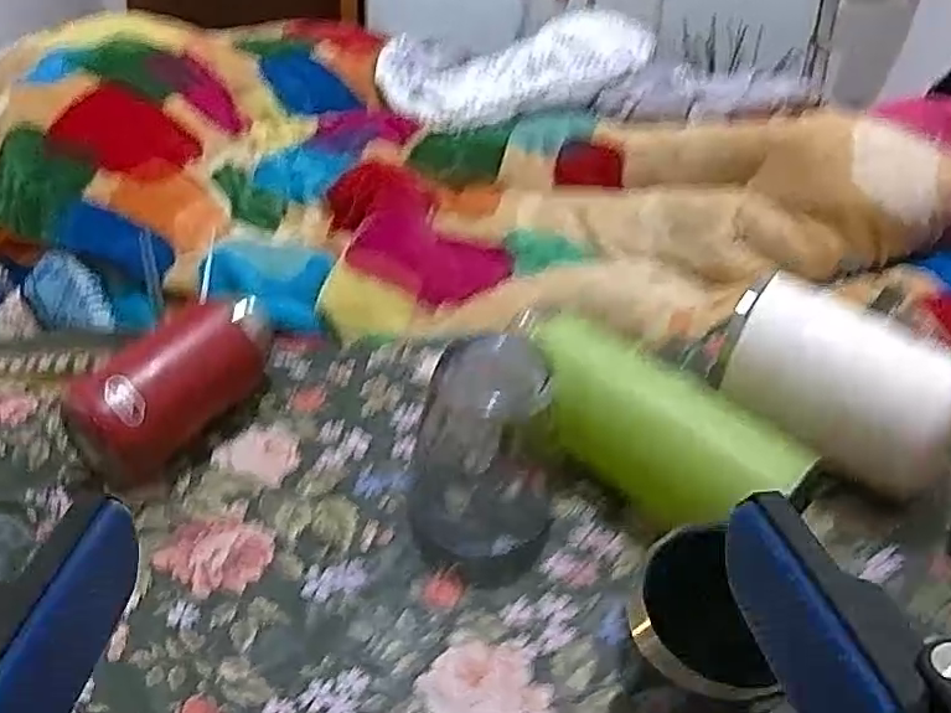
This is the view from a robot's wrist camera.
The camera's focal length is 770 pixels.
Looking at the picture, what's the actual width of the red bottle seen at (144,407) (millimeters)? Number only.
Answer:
58
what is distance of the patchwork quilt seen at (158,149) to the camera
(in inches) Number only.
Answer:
30.4
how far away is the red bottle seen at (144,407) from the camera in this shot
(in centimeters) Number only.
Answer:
35.7
